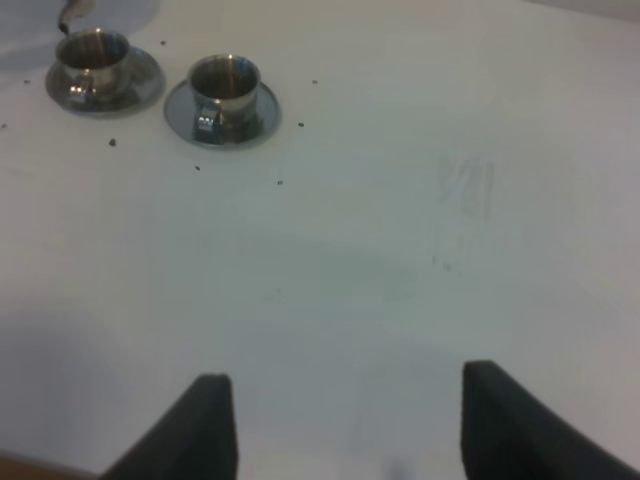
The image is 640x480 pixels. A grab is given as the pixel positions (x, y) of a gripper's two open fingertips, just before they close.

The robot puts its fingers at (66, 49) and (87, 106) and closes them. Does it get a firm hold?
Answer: Yes

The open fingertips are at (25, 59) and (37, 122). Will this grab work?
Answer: No

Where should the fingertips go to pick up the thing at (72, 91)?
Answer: [[59, 104], [155, 80]]

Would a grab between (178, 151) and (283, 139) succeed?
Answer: No

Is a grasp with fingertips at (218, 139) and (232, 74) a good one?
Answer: Yes

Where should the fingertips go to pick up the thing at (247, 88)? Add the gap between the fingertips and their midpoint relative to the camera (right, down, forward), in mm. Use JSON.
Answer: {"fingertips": [[174, 97], [272, 93]], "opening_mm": 88, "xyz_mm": [-88, -131, 549]}

